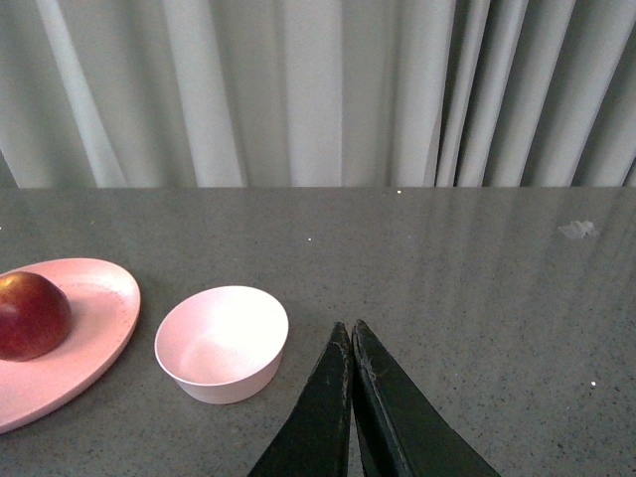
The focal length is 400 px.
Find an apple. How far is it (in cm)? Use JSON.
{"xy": [34, 307], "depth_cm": 37.0}
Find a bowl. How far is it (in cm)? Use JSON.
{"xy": [220, 343], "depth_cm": 40.3}
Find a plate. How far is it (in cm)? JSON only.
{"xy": [102, 292], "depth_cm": 47.0}
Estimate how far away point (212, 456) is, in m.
0.309
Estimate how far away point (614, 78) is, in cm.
61.9
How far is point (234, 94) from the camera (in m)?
0.650
